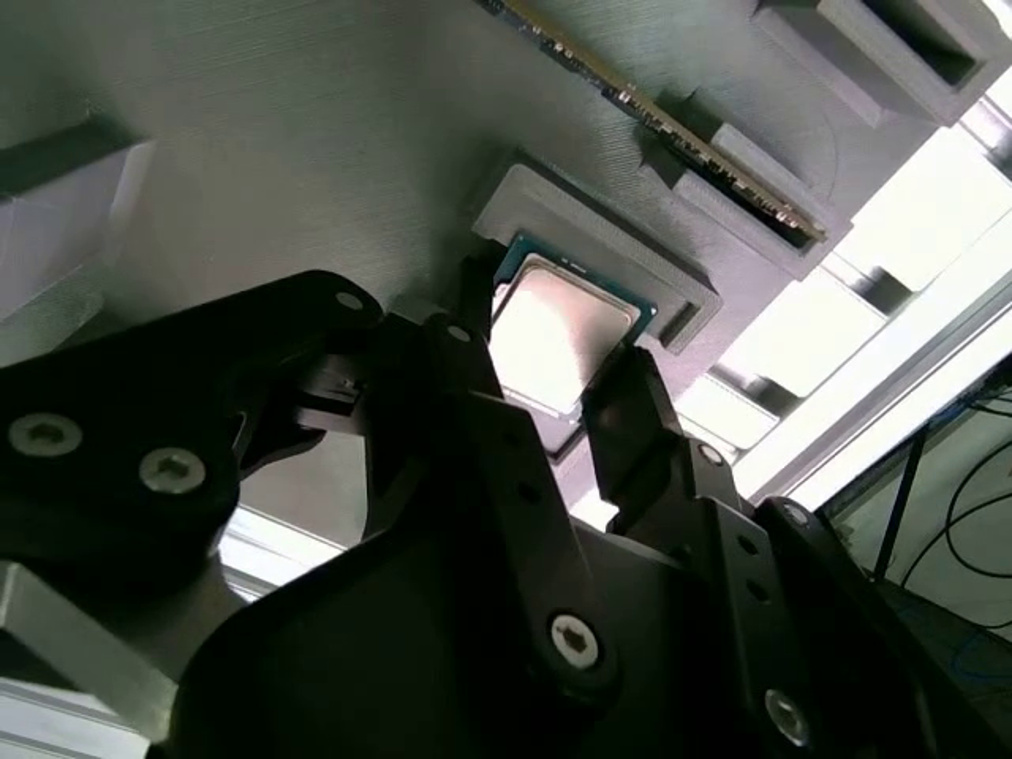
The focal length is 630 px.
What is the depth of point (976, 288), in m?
0.161
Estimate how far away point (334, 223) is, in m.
0.144
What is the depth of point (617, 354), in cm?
15.0
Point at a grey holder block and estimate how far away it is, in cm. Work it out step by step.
Location: (532, 201)
Endpoints: (494, 190), (708, 319)
Size in pixels = sqrt((708 - 494)^2 + (319 - 190)^2) = 250 px
Physical size: about 5.7 cm
Distance from the camera = focal length * physical size / size in pixels = 630 * 5.7 / 250 = 14.4 cm
